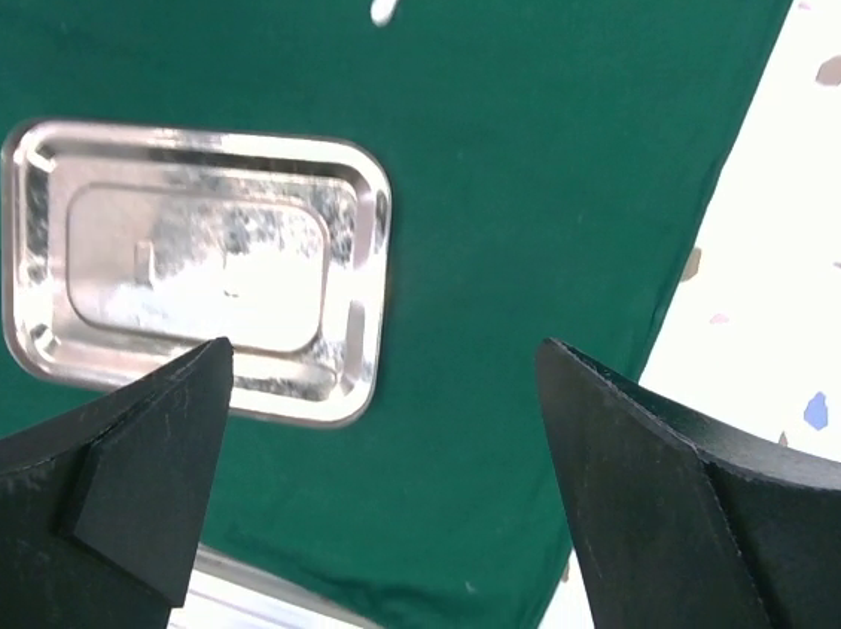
(1) Figure out the distance from the fingertips to the cloth at [549, 109]. Give it in cm.
Solution: Approximately 20.7 cm.
(2) how far ahead along the gripper direction is the shiny rounded steel tray at [157, 241]
Give it in cm.
Solution: Approximately 16.5 cm.
(3) From the jaws, how far left or right is the shiny rounded steel tray at [157, 241]? Give it in cm.
Solution: Left 14.0 cm.
